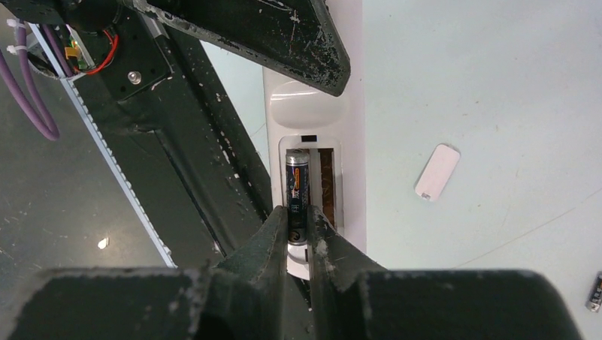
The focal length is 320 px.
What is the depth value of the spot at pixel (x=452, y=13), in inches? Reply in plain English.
From the lens, the spot at pixel (x=452, y=13) is about 13.2 in away.

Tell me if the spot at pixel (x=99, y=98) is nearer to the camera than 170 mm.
no

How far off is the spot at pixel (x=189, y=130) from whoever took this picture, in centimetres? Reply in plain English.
Measured from the camera, the spot at pixel (x=189, y=130) is 36.1 cm away.

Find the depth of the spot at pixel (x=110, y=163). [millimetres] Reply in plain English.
The spot at pixel (x=110, y=163) appears at a camera distance of 369 mm.

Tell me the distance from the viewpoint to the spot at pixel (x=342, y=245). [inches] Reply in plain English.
The spot at pixel (x=342, y=245) has a depth from the camera of 3.7 in.

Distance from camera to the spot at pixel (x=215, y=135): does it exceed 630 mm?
no

